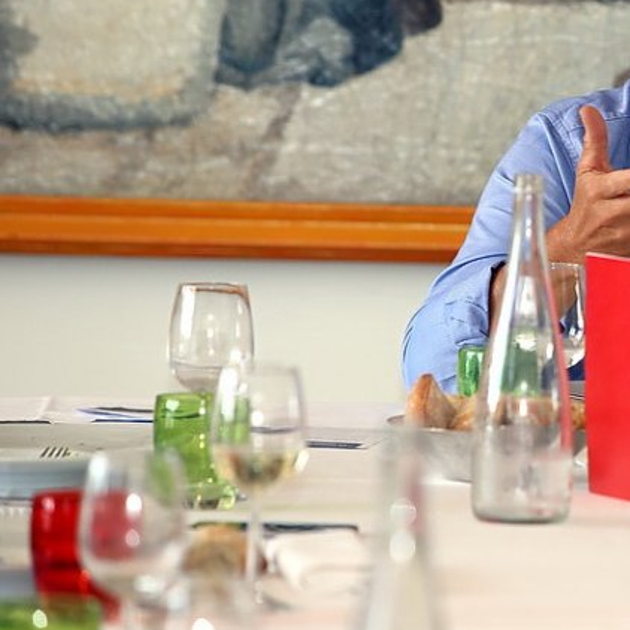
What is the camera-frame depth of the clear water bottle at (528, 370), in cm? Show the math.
Edge pixels: (524, 174), (524, 522)
True span across the line of sight ≈ 29.8 cm
Span in the image = 522 − 174 = 348 px
Focal length ≈ 6320 px
Depth = focal length × true span ÷ span in the image = 6320 × 29.8 ÷ 348 = 541.2 cm
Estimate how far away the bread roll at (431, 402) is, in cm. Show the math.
Edge pixels: (429, 374), (429, 428)
True span across the line of sight ≈ 4.8 cm
Span in the image = 428 − 374 = 54 px
Depth = focal length × true span ÷ span in the image = 6320 × 4.8 ÷ 54 = 561.8 cm
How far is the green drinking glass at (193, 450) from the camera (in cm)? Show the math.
Edge pixels: (174, 391), (204, 508)
True span across the line of sight ≈ 10.5 cm
Span in the image = √((204 − 174)² + (508 − 391)²) = 121 px
Depth = focal length × true span ÷ span in the image = 6320 × 10.5 ÷ 121 = 548.4 cm
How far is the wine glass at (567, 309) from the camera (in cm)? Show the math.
Edge pixels: (561, 262), (571, 369)
True span across the line of sight ≈ 9.7 cm
Span in the image = √((571 − 561)² + (369 − 262)²) = 107 px
Depth = focal length × true span ÷ span in the image = 6320 × 9.7 ÷ 107 = 572.9 cm
